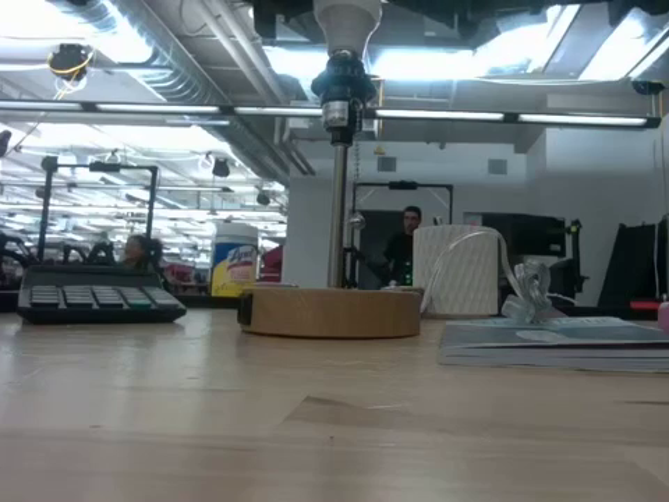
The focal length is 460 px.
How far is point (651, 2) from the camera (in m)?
0.399
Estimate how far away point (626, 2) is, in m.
0.366
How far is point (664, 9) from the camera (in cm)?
40.5
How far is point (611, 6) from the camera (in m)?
0.393
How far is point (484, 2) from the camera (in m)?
0.408
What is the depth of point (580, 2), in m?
0.390
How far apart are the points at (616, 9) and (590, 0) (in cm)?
2.3
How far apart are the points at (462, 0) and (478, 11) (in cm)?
3.1
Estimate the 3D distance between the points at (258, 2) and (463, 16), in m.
0.206
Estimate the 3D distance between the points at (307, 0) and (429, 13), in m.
0.111
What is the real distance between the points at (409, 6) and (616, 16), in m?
0.180
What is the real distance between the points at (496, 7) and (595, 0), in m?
0.084
